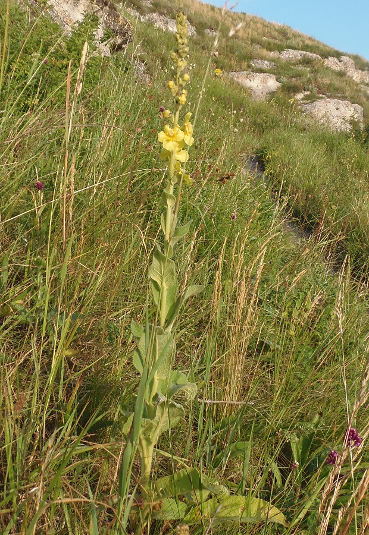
Query: Depth order question: does point (90, 337) come after the large basal leaf near (236, 511) going away from the camera?
(a) Yes
(b) No
Result: a
Query: What's the camera depth reading for the mullein plant near (164, 300)?
(a) 0.568 m
(b) 0.905 m
Result: b
Query: Which object, point (27, 317) or point (138, 291), has more distance to the camera?
(a) point (138, 291)
(b) point (27, 317)
Result: a
